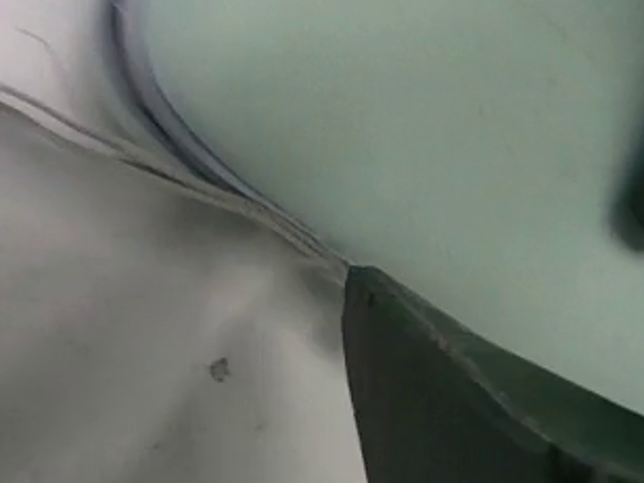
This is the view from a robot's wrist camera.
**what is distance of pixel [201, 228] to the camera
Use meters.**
0.185 m

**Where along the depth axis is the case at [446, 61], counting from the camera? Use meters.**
0.139 m

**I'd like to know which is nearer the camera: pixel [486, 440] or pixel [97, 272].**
pixel [486, 440]

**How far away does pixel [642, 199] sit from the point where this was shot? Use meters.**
0.153 m

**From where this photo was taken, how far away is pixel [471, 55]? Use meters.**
0.140 m

